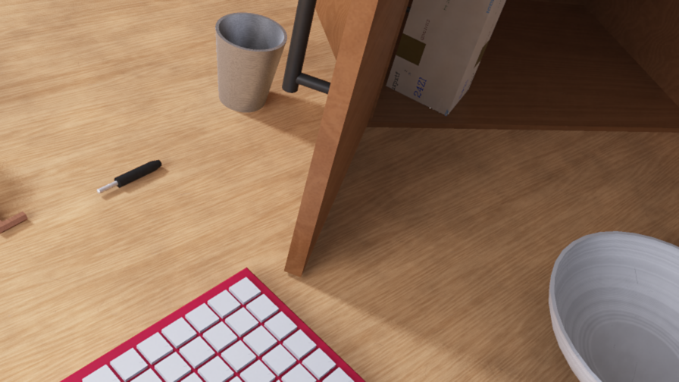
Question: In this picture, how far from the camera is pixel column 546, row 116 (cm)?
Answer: 74.9 centimeters

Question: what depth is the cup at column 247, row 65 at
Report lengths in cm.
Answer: 60.1 centimeters

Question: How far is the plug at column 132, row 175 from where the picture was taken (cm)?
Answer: 54.4 centimeters

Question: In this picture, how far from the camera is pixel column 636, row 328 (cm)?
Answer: 54.7 centimeters

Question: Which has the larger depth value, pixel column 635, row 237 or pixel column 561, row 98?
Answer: pixel column 561, row 98

